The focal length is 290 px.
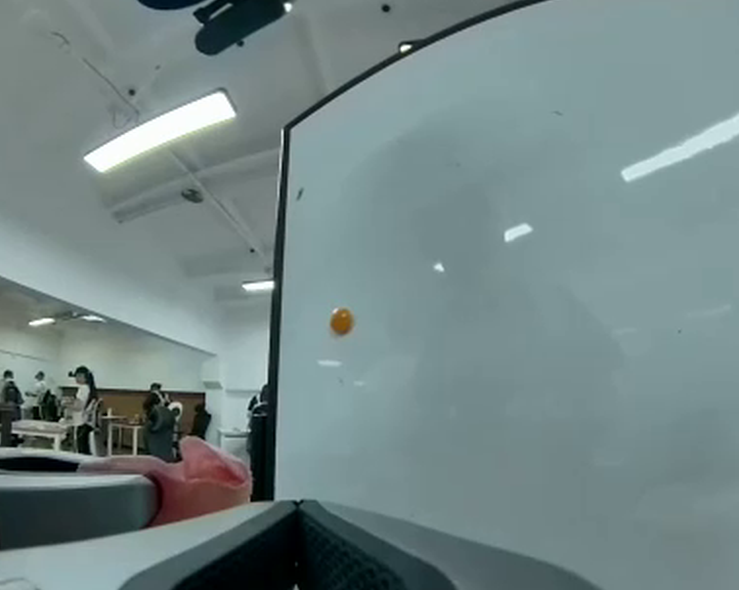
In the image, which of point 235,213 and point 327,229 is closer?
point 327,229

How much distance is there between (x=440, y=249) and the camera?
1.225ft

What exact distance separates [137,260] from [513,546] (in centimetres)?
437.8

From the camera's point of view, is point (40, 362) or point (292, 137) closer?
point (292, 137)

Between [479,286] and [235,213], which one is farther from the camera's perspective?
[235,213]

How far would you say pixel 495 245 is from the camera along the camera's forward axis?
34.6cm

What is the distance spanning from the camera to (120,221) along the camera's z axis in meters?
2.883

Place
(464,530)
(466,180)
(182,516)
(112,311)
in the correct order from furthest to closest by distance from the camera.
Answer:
(112,311), (466,180), (464,530), (182,516)

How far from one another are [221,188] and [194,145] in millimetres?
581

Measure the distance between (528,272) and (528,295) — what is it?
2.6 cm

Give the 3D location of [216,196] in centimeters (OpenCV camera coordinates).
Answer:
(-168.6, -119.8, 309.2)

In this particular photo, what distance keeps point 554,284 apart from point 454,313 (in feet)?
0.358

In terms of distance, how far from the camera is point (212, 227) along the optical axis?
3.438 m

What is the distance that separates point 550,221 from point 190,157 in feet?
11.260

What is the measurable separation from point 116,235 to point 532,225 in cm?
421.6

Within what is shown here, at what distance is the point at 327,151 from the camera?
1.674 ft

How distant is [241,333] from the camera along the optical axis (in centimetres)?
420.4

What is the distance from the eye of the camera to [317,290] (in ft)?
1.387

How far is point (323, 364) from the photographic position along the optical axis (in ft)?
1.256

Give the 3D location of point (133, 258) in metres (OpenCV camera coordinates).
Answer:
(-2.990, -0.609, 3.125)

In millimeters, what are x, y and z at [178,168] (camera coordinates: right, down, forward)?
(-1904, -1424, 2670)

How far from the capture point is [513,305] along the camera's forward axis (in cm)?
31.2

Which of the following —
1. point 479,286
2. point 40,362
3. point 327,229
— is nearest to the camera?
point 479,286
